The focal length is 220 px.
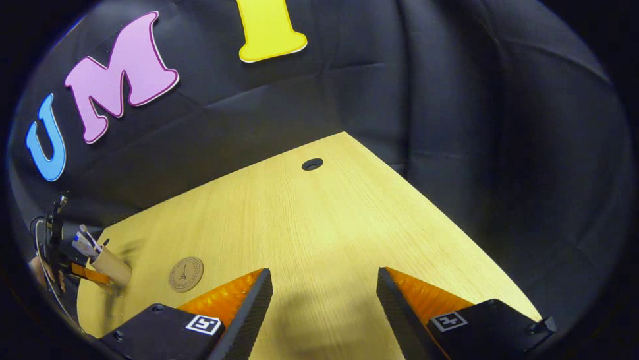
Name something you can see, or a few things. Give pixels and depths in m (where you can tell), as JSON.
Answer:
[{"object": "coaster", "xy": [186, 274], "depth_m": 0.277}, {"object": "cup", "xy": [112, 266]}]

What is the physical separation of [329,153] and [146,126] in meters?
0.495

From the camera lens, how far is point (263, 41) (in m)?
0.378

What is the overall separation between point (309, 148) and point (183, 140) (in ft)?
1.153

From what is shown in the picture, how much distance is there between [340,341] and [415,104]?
22.14 inches

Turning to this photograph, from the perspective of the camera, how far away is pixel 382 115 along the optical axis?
21.76 inches

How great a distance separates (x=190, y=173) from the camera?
54.5 cm

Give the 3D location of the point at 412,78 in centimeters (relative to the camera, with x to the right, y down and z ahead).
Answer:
(23.6, -29.0, 44.0)

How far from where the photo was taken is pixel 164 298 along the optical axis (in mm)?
230

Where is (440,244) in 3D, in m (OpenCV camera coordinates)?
(0.155, 0.093, 0.229)

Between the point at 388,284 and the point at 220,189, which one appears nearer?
the point at 388,284

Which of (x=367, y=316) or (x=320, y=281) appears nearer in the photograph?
(x=367, y=316)

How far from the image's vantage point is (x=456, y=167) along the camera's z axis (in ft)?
1.543

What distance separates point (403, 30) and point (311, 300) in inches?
25.71

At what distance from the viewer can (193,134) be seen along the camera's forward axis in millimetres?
473

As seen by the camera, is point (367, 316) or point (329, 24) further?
point (329, 24)

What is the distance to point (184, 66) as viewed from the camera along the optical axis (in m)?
0.351

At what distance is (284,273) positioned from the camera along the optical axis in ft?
0.833
